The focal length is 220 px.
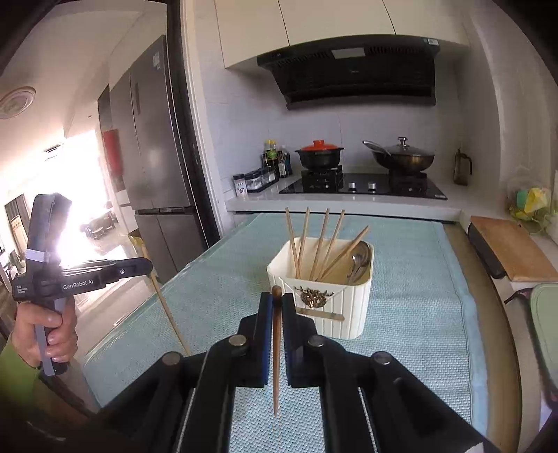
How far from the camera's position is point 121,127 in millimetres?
1093

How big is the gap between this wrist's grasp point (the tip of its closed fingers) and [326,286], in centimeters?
17.1

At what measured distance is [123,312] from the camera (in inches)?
74.97

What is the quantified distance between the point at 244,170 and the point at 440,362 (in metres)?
1.168

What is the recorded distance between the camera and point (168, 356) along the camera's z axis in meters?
0.065

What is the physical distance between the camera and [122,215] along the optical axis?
231.8 centimetres

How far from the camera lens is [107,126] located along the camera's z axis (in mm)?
1224

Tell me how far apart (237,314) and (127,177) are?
1.508m

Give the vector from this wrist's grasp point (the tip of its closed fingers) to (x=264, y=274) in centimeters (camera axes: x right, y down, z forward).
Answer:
(-2.8, 4.9, 40.9)

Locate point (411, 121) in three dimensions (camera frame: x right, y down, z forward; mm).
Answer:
(776, -685, 900)

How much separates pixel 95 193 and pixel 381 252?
535.0cm

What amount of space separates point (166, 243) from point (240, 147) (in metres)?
0.834

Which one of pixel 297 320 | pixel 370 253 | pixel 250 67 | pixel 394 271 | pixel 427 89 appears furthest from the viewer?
pixel 250 67

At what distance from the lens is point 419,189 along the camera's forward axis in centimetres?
76.9

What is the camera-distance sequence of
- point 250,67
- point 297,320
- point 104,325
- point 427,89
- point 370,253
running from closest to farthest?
point 297,320, point 370,253, point 427,89, point 250,67, point 104,325

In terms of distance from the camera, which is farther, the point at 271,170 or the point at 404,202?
the point at 271,170

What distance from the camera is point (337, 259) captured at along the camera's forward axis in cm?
37.3

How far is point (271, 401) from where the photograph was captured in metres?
0.247

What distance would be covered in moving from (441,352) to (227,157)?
1099mm

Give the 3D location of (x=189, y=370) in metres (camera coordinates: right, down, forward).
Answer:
(-0.032, 0.048, 0.065)

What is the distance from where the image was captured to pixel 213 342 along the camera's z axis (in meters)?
0.364

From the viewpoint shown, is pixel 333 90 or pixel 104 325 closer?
pixel 333 90

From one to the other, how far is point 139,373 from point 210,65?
122.1 cm

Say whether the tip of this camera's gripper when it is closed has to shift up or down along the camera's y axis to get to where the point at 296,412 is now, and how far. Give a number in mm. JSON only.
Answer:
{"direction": "down", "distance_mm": 201}

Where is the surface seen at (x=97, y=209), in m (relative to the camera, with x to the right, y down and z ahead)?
(-4.131, -0.726, 3.671)

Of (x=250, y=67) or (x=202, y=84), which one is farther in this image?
(x=250, y=67)

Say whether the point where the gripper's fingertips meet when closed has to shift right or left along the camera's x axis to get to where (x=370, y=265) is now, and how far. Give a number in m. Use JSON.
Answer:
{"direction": "right", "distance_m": 0.147}
